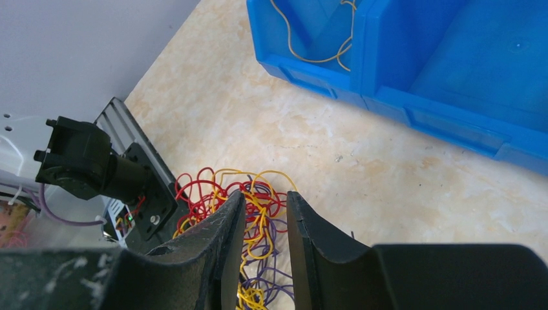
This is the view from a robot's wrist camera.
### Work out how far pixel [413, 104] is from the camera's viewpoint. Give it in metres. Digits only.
0.22

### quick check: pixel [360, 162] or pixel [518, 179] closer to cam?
pixel [518, 179]

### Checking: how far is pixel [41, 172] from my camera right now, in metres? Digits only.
0.32

